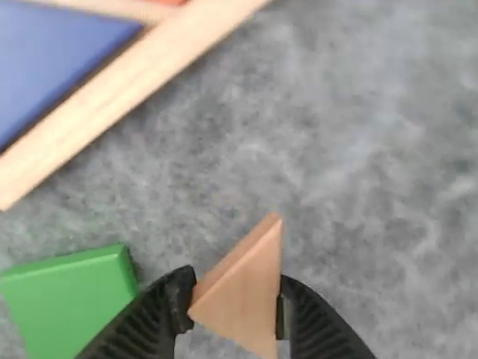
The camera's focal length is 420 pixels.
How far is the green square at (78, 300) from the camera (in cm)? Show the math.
Real span: about 3.7 cm
Edges: (19, 328), (135, 275)
Span in pixels = sqrt((135 - 19)^2 + (328 - 275)^2) = 128 px
Depth = focal length * real span / span in pixels = 420 * 3.7 / 128 = 12.1 cm
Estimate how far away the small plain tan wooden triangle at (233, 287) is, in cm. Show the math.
Real span: about 2.5 cm
Edges: (195, 286), (280, 289)
Span in pixels = sqrt((280 - 195)^2 + (289 - 286)^2) = 85 px
Depth = focal length * real span / span in pixels = 420 * 2.5 / 85 = 12.4 cm
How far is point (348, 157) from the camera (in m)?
0.12
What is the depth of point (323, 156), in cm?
12.4
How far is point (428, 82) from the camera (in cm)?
11.9
